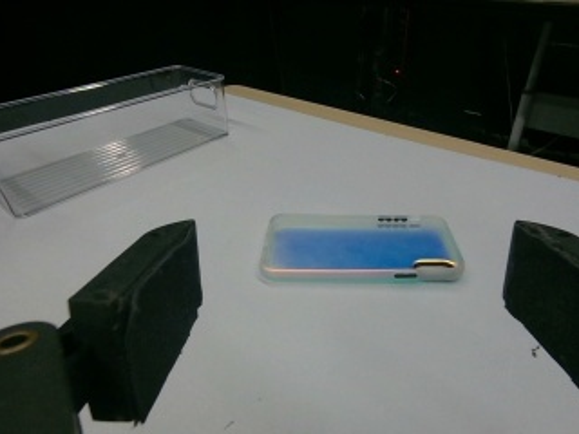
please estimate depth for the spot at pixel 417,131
22.1 inches
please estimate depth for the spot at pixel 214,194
15.2 inches
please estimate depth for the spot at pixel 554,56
54.6 inches
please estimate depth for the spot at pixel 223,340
9.4 inches
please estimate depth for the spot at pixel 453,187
14.9 inches
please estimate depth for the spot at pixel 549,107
55.9 inches
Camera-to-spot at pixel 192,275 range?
3.4 inches
